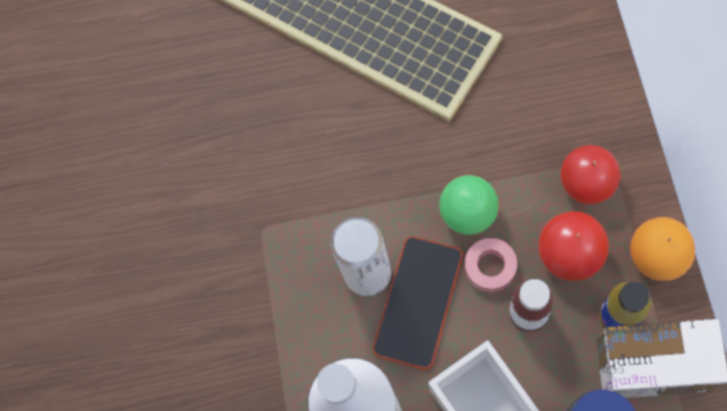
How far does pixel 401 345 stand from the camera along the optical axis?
1078 mm

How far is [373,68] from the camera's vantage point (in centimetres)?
118.1

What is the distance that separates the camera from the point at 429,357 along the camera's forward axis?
3.515ft

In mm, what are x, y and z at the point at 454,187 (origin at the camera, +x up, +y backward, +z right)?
(20, -1077, 101)

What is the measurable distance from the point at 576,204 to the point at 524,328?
164 mm

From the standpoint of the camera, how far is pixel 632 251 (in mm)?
1058

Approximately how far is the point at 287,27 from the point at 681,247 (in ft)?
1.789

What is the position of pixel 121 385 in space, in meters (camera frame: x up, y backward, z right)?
(-0.198, -1.104, -0.266)

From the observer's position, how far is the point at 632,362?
3.226 feet

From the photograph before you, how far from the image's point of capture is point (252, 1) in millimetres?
1229

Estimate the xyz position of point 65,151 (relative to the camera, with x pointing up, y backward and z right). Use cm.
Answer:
(6.5, -120.2, -35.8)

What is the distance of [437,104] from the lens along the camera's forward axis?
1.162m

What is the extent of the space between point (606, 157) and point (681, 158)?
832 millimetres

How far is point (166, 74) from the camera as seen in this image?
122.3 cm

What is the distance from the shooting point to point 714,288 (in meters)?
1.747

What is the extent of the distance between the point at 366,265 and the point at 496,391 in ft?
0.697
